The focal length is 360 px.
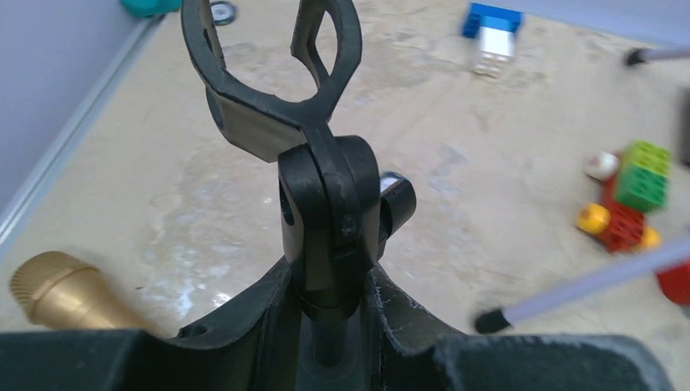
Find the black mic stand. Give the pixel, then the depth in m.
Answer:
(329, 203), 0.070 m

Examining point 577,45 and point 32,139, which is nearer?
point 32,139

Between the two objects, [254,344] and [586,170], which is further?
[586,170]

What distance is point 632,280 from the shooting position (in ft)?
1.056

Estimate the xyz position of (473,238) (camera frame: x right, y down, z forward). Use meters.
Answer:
(0.119, 0.040, 0.330)

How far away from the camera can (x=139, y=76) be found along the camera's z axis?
1.260ft

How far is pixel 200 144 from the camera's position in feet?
1.159

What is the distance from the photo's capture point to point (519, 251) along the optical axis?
0.327 meters

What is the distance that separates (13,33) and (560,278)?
0.535 metres

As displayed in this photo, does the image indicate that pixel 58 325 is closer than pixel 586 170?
Yes

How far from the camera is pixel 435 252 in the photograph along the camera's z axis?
0.322m

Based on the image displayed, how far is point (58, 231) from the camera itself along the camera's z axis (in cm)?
30.9

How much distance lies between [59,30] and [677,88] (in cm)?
69.5

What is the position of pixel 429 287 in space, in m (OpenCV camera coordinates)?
(0.073, 0.080, 0.308)

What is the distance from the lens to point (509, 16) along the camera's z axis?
41.4 cm

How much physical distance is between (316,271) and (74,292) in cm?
24.8

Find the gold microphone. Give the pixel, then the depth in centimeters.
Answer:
(62, 291), 24.8 centimeters

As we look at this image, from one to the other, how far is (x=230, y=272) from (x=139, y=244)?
83 millimetres

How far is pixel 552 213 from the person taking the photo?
34.6cm
